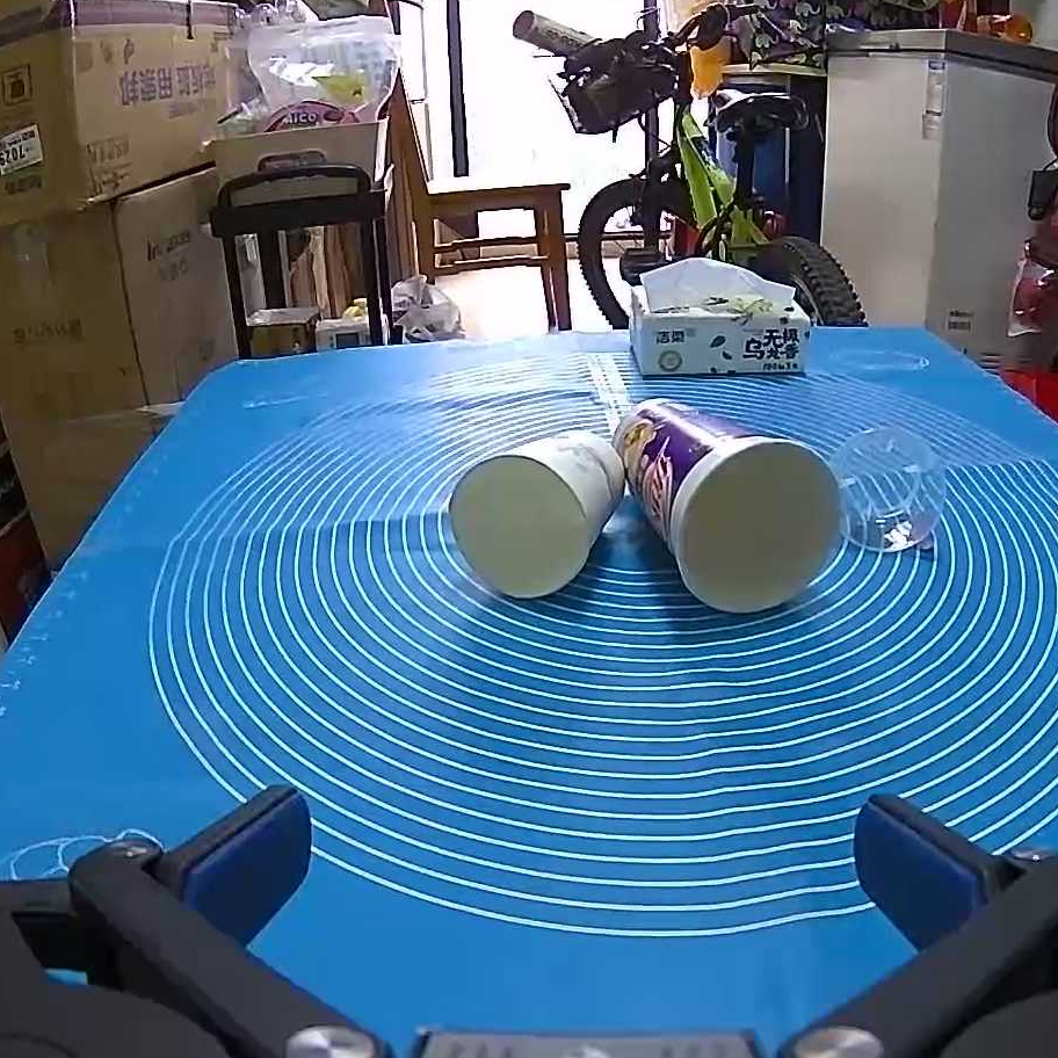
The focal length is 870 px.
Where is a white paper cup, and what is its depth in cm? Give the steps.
Location: (531, 512)
Opposite edges: (518, 446), (568, 583)
Size in pixels = sqrt((568 - 518)^2 + (583 - 446)^2) = 146 px
Physical size: about 6.6 cm
Distance from the camera = focal length * physical size / size in pixels = 870 * 6.6 / 146 = 39.3 cm
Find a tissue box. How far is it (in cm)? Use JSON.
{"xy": [674, 339], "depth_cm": 64.7}
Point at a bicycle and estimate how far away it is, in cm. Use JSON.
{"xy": [674, 187], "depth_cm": 158.0}
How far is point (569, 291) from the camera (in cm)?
221.1
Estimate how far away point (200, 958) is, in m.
0.07
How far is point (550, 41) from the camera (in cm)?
134.3
